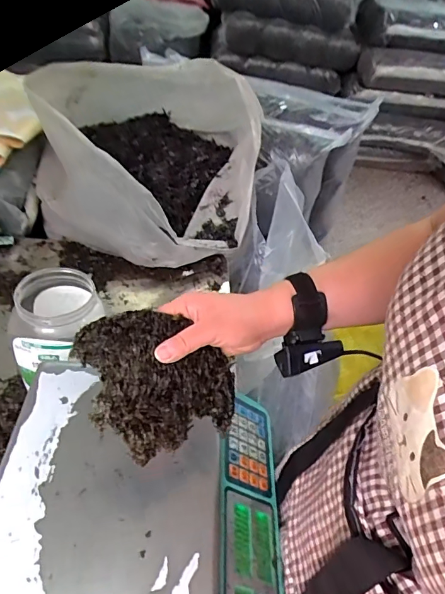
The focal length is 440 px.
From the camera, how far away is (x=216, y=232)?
102.6 cm

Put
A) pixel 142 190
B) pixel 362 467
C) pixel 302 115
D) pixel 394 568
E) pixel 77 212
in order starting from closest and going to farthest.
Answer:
pixel 394 568 → pixel 362 467 → pixel 142 190 → pixel 77 212 → pixel 302 115

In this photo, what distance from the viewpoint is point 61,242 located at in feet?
3.339

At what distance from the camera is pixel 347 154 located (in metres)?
1.423

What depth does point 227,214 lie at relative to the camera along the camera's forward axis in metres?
1.065

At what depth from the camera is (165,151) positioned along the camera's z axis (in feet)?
3.902

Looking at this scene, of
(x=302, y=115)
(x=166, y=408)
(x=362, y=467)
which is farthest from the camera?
(x=302, y=115)

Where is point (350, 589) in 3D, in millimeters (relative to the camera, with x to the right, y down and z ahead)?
(96, 219, 330)

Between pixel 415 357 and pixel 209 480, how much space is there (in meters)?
0.318

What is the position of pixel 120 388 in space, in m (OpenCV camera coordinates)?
(-0.093, 0.084, 0.402)

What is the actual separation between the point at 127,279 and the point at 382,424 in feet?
2.466

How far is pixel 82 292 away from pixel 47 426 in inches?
9.94

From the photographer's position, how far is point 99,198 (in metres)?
0.939

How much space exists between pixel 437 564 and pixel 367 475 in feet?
0.502

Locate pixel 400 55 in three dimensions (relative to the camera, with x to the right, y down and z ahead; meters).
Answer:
(0.927, -1.259, 2.291)

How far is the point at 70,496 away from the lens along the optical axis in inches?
17.54

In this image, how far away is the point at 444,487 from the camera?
0.697 ft

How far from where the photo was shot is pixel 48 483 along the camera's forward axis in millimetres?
452

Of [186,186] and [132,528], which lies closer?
[132,528]

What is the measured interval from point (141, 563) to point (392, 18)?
103.87 inches

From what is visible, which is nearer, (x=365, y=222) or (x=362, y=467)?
(x=362, y=467)

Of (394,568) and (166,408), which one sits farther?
(166,408)

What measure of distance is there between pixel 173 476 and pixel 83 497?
0.095 metres
